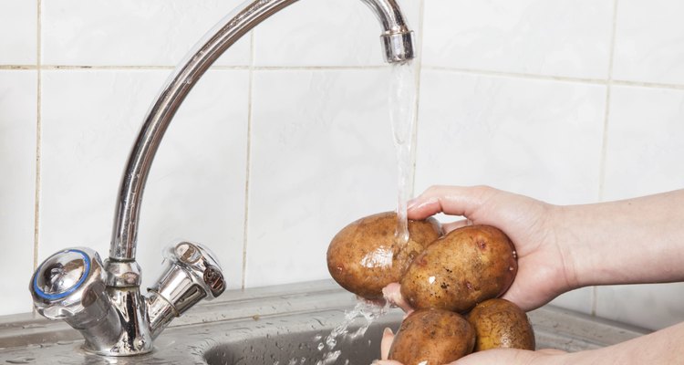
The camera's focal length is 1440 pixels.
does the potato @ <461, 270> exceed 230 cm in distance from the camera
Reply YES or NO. NO
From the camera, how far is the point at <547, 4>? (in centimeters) 124.9
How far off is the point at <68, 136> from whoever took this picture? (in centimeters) 114.5
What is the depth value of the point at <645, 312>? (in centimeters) 120.2
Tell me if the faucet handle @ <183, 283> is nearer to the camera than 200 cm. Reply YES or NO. YES
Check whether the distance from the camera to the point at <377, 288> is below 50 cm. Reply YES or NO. NO
